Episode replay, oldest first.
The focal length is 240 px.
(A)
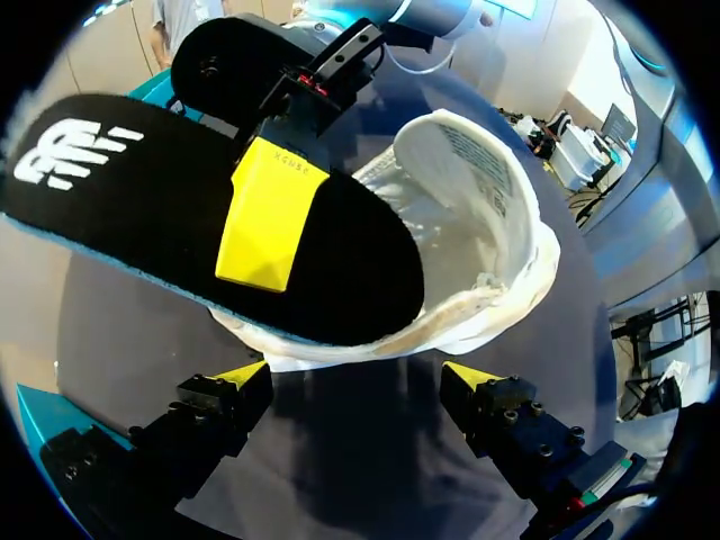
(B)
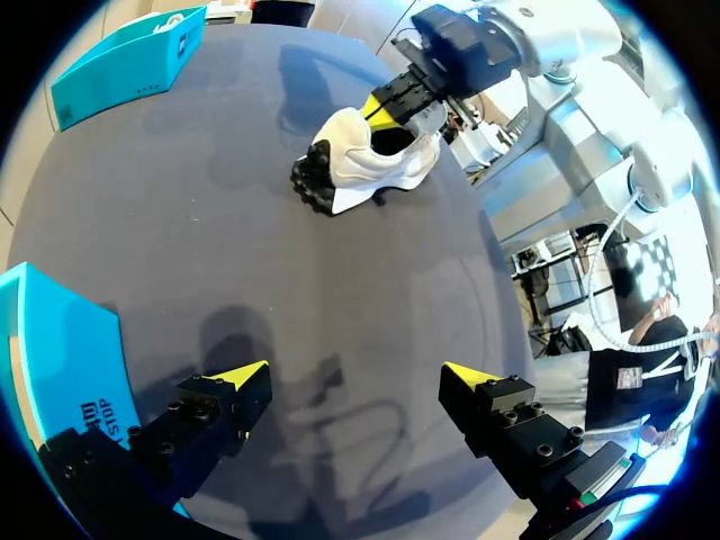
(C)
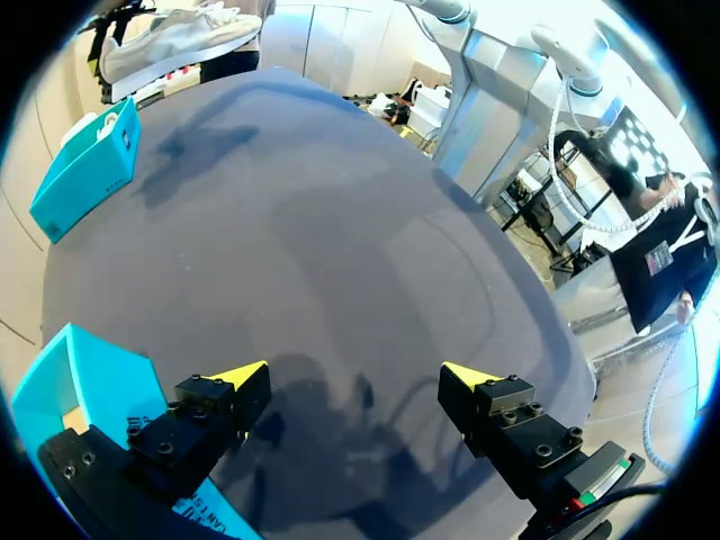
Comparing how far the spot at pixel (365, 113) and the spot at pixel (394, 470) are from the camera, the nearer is the spot at pixel (394, 470).
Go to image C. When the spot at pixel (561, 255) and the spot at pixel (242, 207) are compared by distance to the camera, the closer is the spot at pixel (242, 207).
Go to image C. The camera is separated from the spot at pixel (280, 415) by 21 cm.
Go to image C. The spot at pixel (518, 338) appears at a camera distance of 32 cm.
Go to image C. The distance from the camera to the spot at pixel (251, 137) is 43 cm.
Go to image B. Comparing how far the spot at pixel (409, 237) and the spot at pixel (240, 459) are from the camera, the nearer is the spot at pixel (240, 459).
